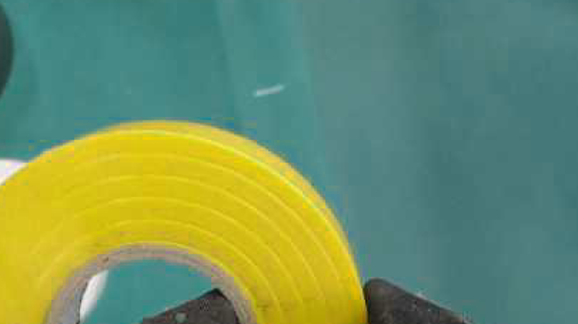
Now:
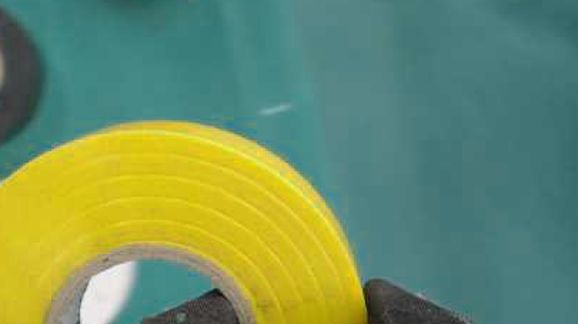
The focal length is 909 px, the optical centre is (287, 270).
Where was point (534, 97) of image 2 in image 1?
[555, 83]
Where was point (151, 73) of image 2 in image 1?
[132, 48]
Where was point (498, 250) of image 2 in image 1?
[512, 251]
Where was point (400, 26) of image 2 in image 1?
[409, 1]
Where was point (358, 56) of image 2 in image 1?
[362, 34]
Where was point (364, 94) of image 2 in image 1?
[368, 76]
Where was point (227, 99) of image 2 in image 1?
[216, 78]
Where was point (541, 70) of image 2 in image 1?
[563, 53]
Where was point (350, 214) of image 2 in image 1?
[350, 209]
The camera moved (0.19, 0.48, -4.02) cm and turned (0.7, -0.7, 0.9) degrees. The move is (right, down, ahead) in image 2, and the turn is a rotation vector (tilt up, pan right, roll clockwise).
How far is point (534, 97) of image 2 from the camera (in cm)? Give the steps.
Match in image 1: (555, 83)
Lens distortion: small
Without the rotation = (555, 83) rotated by (-0.7, 0.7, -0.9) degrees = (564, 90)
Shift in x = 564 - 534 = 30 px
Pixels from centre = 564 - 287 = 277 px
Depth = (focal length * move right - pixels from centre * move ahead) / shift = (909 * 0.19 - 277 * (-4.02)) / 30 = (172.71 - (-1113.54)) / 30 = 1286.25 / 30 = 42.9 cm
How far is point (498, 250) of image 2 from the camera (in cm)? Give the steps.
Match in image 1: (512, 251)
Lens distortion: small
Without the rotation = (512, 251) rotated by (-0.7, 0.7, -0.9) degrees = (524, 258)
Shift in x = 524 - 498 = 26 px
Pixels from centre = 524 - 287 = 237 px
Depth = (focal length * move right - pixels from centre * move ahead) / shift = (909 * 0.19 - 237 * (-4.02)) / 26 = (172.71 - (-952.74)) / 26 = 1125.45 / 26 = 43.3 cm
